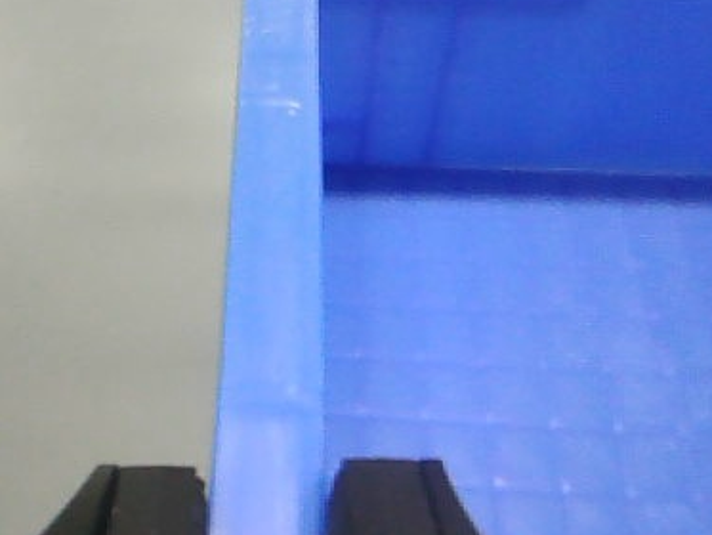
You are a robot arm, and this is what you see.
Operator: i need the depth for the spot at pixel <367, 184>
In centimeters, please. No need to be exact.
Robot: 36
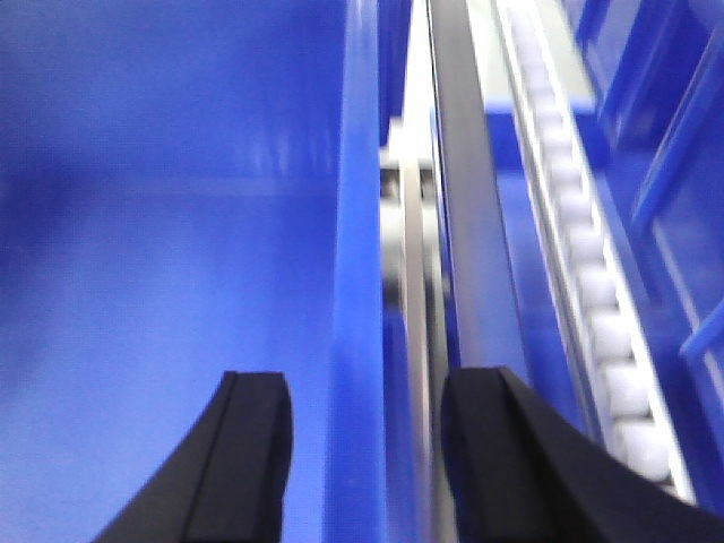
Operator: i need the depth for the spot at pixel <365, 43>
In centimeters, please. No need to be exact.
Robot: 25
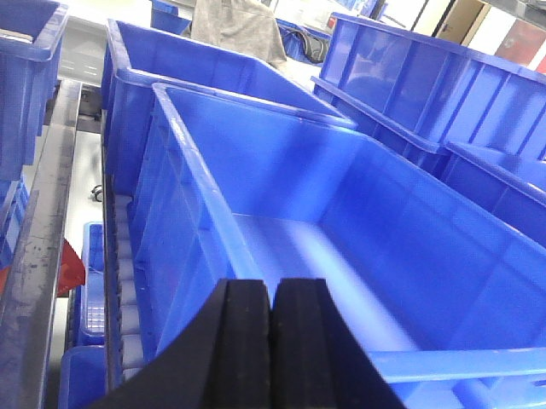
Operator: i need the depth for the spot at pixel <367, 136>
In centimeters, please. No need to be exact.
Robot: 64
